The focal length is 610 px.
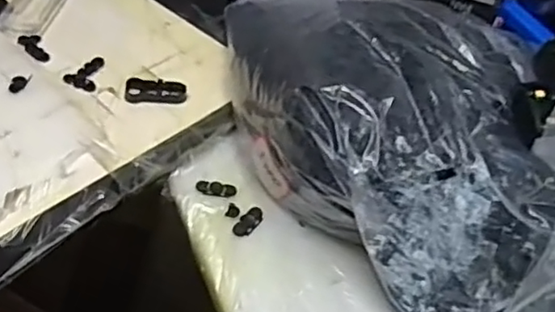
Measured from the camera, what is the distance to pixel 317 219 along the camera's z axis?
0.430 meters

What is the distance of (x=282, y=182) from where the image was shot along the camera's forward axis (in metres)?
0.437

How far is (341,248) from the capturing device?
0.445 metres

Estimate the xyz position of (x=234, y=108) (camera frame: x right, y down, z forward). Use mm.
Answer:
(-36, -38, 499)

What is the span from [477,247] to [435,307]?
43mm

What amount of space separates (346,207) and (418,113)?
0.077 m

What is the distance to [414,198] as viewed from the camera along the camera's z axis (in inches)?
15.25

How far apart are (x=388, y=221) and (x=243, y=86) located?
0.521ft

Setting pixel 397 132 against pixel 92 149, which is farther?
pixel 92 149

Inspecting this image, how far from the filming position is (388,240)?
0.393m

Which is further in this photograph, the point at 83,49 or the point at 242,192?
the point at 83,49

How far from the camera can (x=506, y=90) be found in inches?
18.75

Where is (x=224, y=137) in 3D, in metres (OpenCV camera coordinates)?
(-0.044, -0.015, 0.493)

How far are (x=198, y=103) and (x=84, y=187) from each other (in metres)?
0.132

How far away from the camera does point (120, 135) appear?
46.9cm

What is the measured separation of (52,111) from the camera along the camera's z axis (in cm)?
46.7

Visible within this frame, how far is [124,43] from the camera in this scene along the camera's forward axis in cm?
55.6

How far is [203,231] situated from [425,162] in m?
0.152

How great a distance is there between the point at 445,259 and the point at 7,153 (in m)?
0.305

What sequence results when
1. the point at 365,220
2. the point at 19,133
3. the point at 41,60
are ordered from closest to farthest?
the point at 365,220 < the point at 19,133 < the point at 41,60

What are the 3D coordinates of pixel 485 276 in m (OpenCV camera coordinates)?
(0.119, 0.072, 0.383)

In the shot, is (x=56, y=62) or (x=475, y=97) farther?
(x=56, y=62)

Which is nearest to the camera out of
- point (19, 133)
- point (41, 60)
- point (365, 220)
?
point (365, 220)
